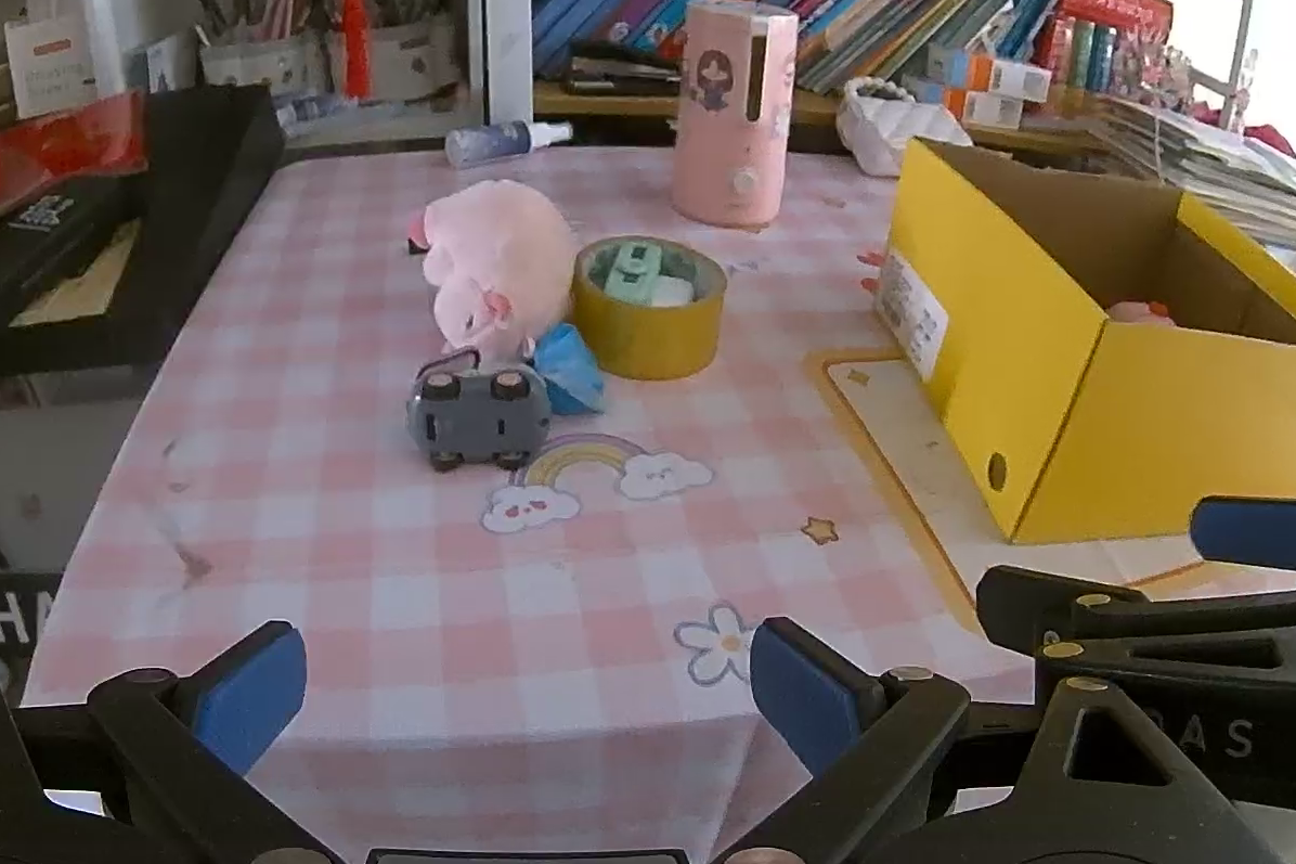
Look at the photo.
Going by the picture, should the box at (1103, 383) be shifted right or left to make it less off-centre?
left
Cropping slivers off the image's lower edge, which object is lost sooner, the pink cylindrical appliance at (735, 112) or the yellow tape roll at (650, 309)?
the yellow tape roll
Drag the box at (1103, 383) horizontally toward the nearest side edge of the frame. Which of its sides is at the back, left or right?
left
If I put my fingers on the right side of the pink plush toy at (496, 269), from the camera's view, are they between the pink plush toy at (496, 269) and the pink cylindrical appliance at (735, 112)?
yes
